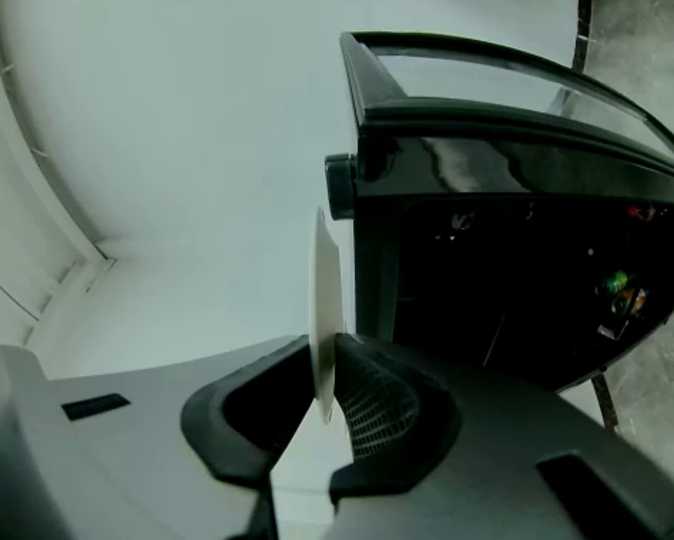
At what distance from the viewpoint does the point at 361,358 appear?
9.3cm

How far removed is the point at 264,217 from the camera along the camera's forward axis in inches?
33.55

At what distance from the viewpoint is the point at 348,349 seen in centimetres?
10.3

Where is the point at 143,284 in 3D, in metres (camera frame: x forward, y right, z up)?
(0.968, -1.080, -0.124)

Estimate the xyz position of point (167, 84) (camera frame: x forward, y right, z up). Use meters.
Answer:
(0.422, -0.564, 0.583)

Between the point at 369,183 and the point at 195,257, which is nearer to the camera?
the point at 369,183

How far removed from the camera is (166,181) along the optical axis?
0.706m

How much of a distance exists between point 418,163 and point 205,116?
801 mm

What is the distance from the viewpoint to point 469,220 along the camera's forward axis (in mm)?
184

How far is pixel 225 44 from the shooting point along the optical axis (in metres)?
0.365

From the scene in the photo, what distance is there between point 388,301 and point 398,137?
5.18 inches

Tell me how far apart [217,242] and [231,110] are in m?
0.627

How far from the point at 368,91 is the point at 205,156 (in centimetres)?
82.5

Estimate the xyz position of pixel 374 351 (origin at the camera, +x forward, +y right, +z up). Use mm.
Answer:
(96, 17, -37)

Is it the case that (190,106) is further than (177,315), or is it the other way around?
(177,315)

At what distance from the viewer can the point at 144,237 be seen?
940 millimetres

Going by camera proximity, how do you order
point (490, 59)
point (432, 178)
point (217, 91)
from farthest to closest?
1. point (217, 91)
2. point (490, 59)
3. point (432, 178)

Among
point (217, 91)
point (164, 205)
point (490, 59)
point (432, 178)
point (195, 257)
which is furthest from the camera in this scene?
point (195, 257)

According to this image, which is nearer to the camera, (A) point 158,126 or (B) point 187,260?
(A) point 158,126

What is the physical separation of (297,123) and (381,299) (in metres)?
0.660

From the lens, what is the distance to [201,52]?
1.204ft

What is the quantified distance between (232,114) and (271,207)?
0.380m

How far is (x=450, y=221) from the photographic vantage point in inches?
7.39
